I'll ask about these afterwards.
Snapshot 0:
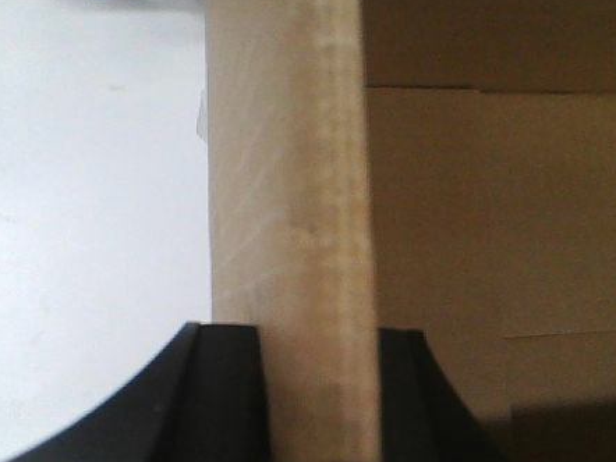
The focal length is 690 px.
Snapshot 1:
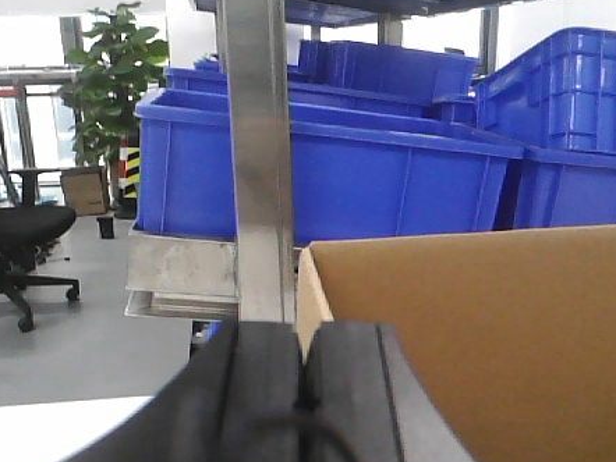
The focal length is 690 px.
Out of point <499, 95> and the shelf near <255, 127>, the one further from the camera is point <499, 95>.
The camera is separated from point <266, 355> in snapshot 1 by 9.8 centimetres.
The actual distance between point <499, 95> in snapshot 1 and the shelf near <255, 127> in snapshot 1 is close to 45.3 centimetres.
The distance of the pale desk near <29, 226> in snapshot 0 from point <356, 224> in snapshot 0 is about 49.2 centimetres.
